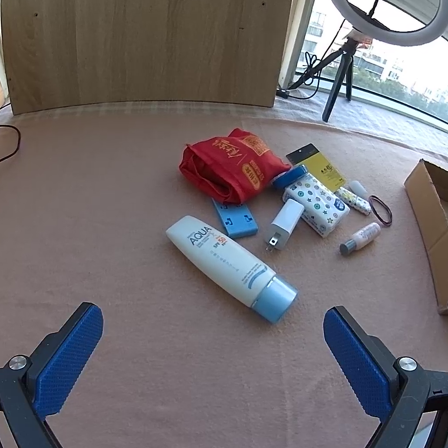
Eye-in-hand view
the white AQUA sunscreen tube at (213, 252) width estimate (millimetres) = 44
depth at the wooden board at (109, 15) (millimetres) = 329
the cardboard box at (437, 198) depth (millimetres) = 296
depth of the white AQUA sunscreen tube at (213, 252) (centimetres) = 25.6
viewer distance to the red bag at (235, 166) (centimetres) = 30.7
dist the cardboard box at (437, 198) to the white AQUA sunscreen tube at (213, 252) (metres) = 0.348
